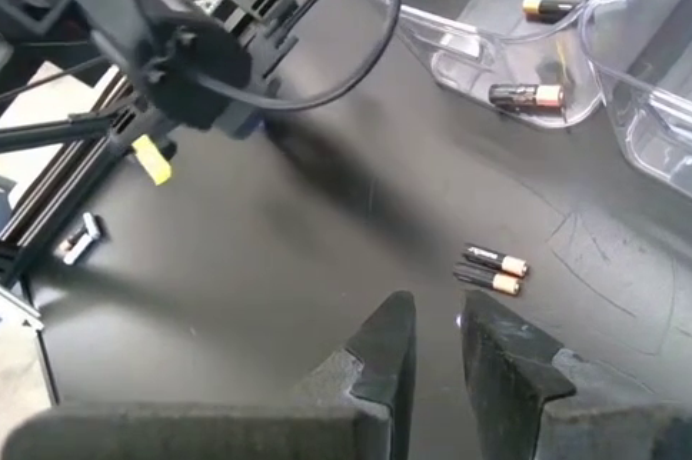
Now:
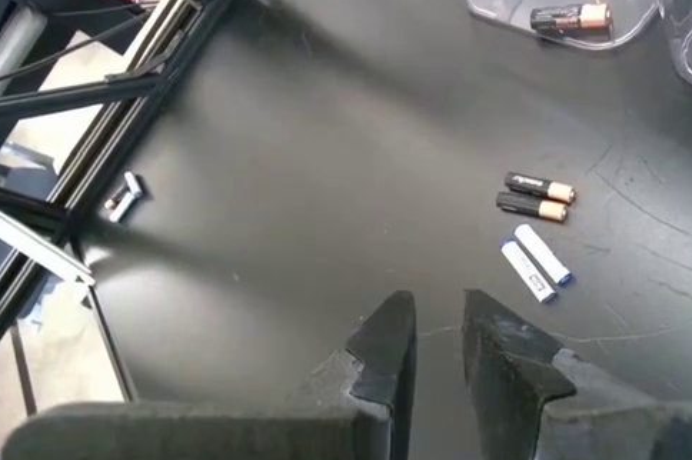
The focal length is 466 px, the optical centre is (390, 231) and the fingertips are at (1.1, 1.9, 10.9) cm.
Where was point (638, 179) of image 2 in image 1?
[587, 256]
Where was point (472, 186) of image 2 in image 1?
[429, 254]
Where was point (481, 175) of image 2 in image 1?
[438, 241]
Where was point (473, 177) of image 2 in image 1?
[431, 244]
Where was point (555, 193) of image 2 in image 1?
[509, 267]
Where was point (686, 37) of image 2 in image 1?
[629, 128]
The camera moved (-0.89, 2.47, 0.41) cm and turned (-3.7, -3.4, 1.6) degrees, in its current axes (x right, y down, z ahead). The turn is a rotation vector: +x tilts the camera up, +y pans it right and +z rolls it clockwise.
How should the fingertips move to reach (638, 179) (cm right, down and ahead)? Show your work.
Match in image 1: (587, 256)
Lens distortion: small
Corrected for the turn = (587, 256) rotated by (3.7, 3.4, -1.6) degrees = (620, 220)
Parallax in y = 220 - 179 = 41 px
Pixels from centre = 220 - 231 = -11 px
Depth = (focal length * move down - pixels from centre * move ahead) / parallax = (466 * 2.47 - (-11) * 0.41) / 41 = (1151.02 - (-4.51)) / 41 = 1155.53 / 41 = 28.2 cm
Right of the camera = (x - centre x) * depth / focal length = (638 - 390) * 28.2 / 466 = 15.0 cm
Down from the camera = (y - centre y) * depth / focal length = (179 - 231) * 28.2 / 466 = -3.1 cm
From the fingertips = (right, down, depth) - fingertips = (15.0, -3.1, 28.2) - (1.1, 1.9, 10.9) = (13.9, -5.0, 17.3) cm
Between the fingers? no
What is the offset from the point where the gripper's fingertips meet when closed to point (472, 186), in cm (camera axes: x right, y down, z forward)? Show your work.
Match in image 1: (429, 254)
Lens distortion: small
Corrected for the turn = (429, 254) rotated by (3.7, 3.4, -1.6) degrees = (457, 222)
Parallax in y = 222 - 186 = 36 px
Pixels from centre = 222 - 231 = -9 px
Depth = (focal length * move down - pixels from centre * move ahead) / parallax = (466 * 2.47 - (-9) * 0.41) / 36 = (1151.02 - (-3.69)) / 36 = 1154.71 / 36 = 32.1 cm
Right of the camera = (x - centre x) * depth / focal length = (472 - 390) * 32.1 / 466 = 5.6 cm
Down from the camera = (y - centre y) * depth / focal length = (186 - 231) * 32.1 / 466 = -3.1 cm
From the fingertips = (right, down, depth) - fingertips = (5.6, -3.1, 32.1) - (1.1, 1.9, 10.9) = (4.5, -5.0, 21.2) cm
Between the fingers? no
